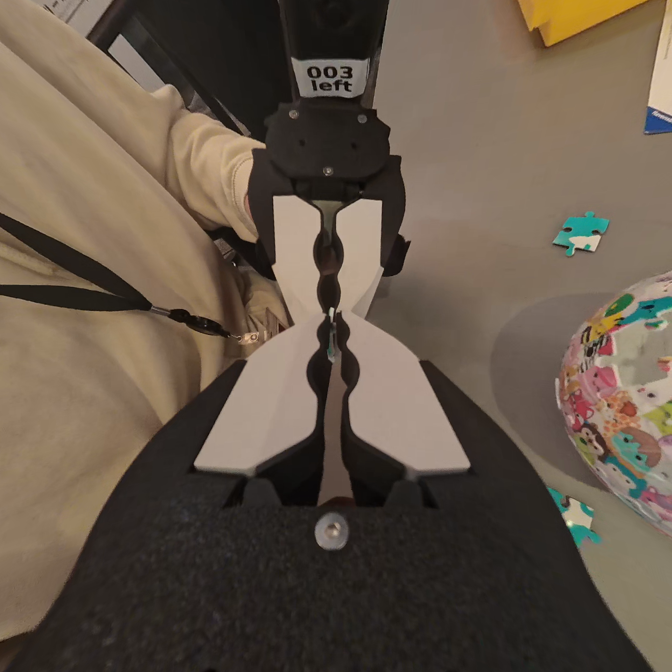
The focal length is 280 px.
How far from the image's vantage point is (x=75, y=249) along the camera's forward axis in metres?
0.22

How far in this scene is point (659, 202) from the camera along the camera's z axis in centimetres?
20.9

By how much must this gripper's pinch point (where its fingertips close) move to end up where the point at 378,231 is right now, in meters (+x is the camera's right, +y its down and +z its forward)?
(0.025, -0.049, 0.017)

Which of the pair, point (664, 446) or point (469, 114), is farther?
point (469, 114)

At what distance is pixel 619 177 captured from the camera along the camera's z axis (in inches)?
8.85

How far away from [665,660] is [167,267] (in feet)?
1.42

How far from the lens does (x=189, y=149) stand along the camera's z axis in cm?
33.4

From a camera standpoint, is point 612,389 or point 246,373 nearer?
point 246,373

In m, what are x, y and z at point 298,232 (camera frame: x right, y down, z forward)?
(-0.021, -0.058, 0.156)

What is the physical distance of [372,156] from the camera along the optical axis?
0.16 m

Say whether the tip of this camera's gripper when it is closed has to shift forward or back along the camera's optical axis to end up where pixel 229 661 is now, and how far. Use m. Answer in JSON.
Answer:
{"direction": "back", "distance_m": 0.107}

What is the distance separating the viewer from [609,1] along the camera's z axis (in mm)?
254

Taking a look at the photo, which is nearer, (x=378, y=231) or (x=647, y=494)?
(x=647, y=494)

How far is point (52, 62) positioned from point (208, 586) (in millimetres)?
412

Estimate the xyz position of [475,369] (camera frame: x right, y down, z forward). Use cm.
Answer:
(11.3, 2.7, 22.9)

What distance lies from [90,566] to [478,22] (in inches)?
21.53

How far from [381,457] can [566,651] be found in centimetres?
3.7

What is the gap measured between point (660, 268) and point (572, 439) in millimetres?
156

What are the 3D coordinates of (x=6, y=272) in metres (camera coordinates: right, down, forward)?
(-0.218, -0.042, 0.186)

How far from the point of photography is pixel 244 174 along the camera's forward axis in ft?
0.92

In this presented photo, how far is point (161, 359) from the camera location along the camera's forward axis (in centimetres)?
25.7

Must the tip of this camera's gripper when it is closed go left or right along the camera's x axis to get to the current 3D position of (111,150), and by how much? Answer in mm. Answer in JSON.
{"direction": "left", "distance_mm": 194}

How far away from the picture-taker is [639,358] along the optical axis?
107 millimetres

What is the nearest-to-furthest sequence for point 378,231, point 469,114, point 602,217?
point 378,231
point 602,217
point 469,114

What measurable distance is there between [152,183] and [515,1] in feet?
1.49

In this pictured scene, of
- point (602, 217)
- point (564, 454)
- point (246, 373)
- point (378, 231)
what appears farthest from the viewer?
point (602, 217)

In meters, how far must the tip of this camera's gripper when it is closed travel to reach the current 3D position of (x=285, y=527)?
0.10
